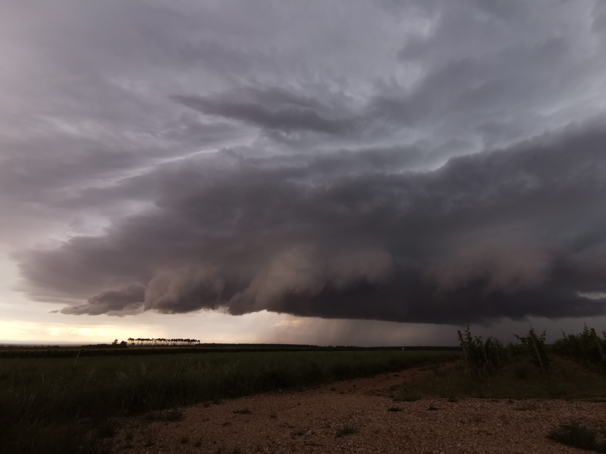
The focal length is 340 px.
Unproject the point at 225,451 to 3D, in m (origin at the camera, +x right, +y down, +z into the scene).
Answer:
(-2.02, 5.87, 8.81)

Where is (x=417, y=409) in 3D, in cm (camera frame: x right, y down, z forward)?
(442, 704, 1296)

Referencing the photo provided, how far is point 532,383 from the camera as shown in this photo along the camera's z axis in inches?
758

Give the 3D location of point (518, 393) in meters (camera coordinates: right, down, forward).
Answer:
(10.01, 7.73, 15.66)

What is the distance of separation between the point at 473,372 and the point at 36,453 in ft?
76.5

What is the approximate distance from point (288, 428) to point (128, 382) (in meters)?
8.79

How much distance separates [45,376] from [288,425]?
2108 cm

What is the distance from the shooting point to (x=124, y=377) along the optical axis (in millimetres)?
16922

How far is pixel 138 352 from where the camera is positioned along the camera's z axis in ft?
194

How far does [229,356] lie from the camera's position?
45781 millimetres

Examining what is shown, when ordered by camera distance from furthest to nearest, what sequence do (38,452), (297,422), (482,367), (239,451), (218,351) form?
(218,351)
(482,367)
(297,422)
(239,451)
(38,452)

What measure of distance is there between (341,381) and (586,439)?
22078 millimetres

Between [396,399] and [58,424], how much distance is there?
13258 mm

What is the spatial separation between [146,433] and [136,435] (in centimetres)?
30

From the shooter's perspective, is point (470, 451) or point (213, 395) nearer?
point (470, 451)

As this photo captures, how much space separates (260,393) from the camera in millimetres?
19859

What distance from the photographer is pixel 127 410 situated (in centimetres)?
1329

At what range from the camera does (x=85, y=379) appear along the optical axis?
18.0 metres

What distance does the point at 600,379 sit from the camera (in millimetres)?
19172

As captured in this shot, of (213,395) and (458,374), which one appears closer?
(213,395)

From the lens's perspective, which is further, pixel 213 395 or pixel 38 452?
pixel 213 395

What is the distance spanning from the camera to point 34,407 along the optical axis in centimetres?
1053

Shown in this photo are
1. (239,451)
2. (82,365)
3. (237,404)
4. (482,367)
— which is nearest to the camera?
(239,451)
